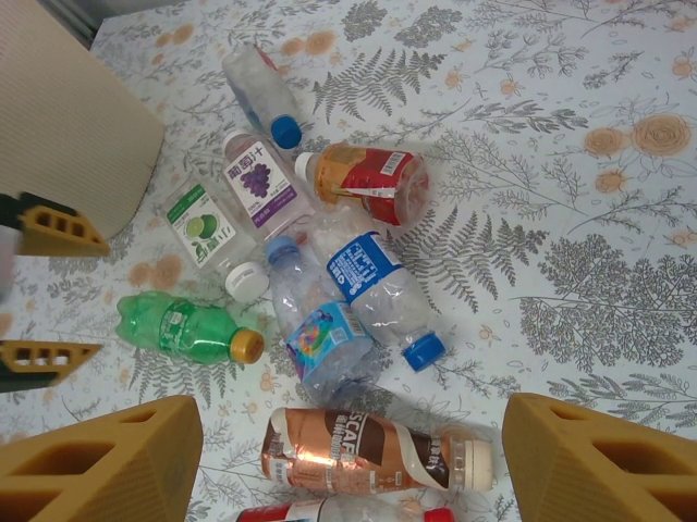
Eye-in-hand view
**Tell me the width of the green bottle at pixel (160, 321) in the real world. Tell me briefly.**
1.9 inches

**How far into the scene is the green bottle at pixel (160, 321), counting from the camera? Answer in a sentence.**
It's roughly 15.6 inches from the lens.

